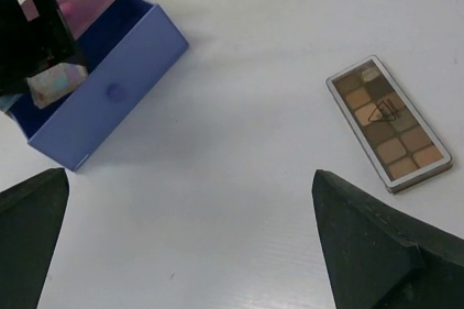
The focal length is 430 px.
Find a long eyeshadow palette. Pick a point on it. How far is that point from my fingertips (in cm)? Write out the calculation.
Where the fingertips would meet: at (187, 181), depth: about 14.9 cm
Long eyeshadow palette: at (406, 151), depth: about 34.1 cm
Forward = object depth - fingertip depth = 34.1 - 14.9 = 19.2 cm
Right of the fingertips: about 16.6 cm
Down from the fingertips: about 0.1 cm
Total distance = sqrt(forward^2 + right^2 + down^2) = sqrt(19.2^2 + 16.6^2 + 0.1^2) = 25.4 cm
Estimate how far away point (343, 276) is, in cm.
11.6
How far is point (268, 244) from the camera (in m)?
0.364
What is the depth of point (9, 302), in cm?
10.7
